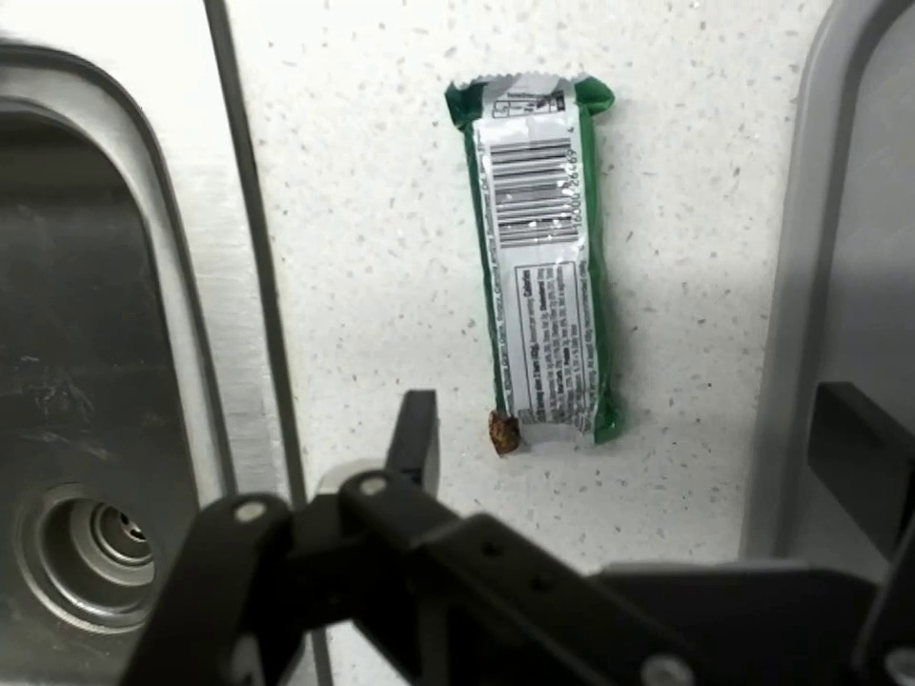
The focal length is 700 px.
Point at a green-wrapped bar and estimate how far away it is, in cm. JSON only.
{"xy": [541, 266], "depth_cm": 22.1}
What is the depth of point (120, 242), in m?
0.402
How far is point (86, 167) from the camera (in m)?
0.392
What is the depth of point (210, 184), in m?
0.253
